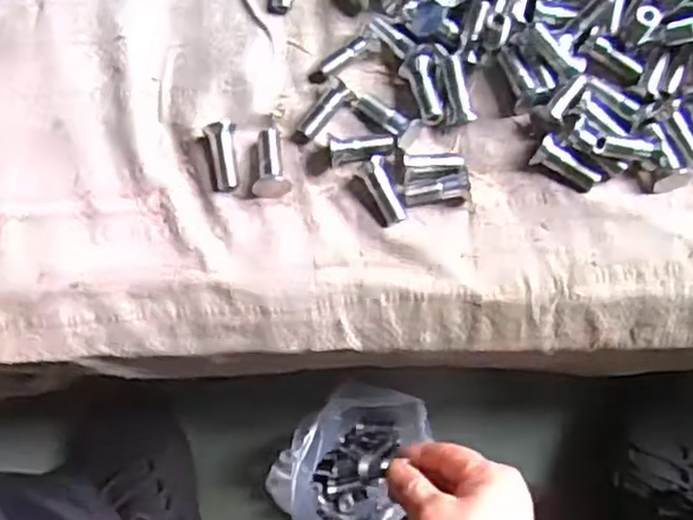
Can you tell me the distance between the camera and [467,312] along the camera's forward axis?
0.379m

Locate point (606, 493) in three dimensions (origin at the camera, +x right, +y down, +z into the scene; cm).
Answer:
(20.2, 18.1, 56.9)

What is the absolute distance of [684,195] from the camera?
0.384 meters

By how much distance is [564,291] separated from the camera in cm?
37.5

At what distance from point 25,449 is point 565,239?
1.654 ft

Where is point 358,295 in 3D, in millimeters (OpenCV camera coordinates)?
(6, 18, 374)

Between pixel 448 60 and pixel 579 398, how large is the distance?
1.164 ft

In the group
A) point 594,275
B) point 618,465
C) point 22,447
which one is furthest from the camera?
point 22,447

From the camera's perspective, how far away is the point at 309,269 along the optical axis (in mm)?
376

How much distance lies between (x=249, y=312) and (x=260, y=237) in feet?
0.130

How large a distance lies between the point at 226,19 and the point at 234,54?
2.6 cm

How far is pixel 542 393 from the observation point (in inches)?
25.86

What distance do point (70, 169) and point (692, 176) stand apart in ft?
1.093

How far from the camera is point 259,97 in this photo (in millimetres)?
402

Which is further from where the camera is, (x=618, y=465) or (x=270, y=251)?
(x=618, y=465)

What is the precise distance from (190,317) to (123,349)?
0.042 metres

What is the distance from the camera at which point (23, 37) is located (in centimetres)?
41.7

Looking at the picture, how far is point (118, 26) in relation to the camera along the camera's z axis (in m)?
0.417

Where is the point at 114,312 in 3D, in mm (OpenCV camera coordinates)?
(-120, 27, 380)

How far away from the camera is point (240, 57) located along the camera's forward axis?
0.409m

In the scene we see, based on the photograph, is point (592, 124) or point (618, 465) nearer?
point (592, 124)

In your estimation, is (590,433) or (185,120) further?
(590,433)

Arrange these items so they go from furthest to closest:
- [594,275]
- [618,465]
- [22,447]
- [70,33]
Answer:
[22,447] > [618,465] > [70,33] > [594,275]
